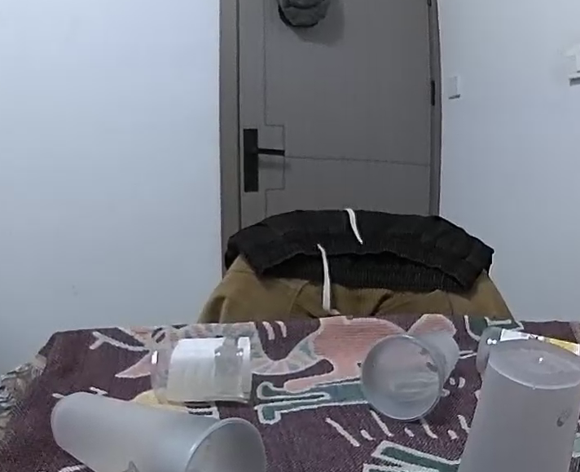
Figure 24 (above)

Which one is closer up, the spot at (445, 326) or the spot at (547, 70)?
The spot at (445, 326)
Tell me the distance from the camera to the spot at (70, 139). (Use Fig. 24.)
Approx. 1.71 meters
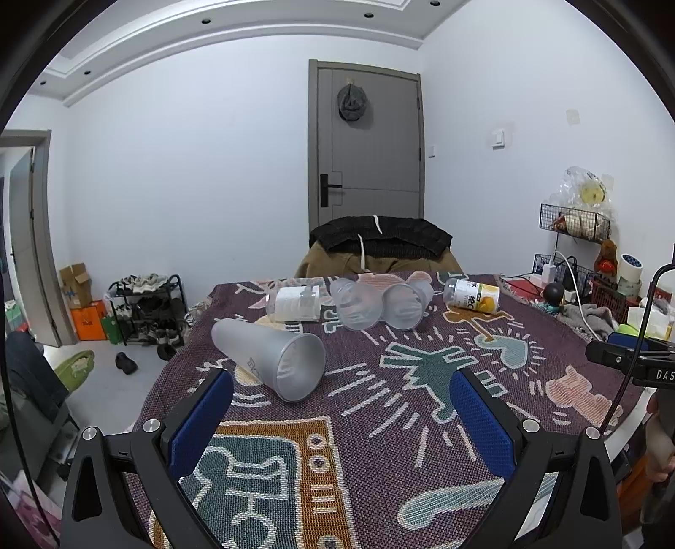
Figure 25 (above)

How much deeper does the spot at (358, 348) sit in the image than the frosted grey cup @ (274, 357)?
Approx. 0.14 meters
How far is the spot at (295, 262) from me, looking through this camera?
Approx. 1.88 meters
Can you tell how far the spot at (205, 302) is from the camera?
Approx. 0.56 meters
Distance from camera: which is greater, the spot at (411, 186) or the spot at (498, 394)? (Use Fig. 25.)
The spot at (411, 186)
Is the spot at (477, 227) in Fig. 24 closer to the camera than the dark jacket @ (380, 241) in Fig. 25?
Nope
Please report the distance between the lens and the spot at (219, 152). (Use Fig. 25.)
Approx. 1.47 meters
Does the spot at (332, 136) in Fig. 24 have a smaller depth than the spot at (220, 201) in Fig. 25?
Nope
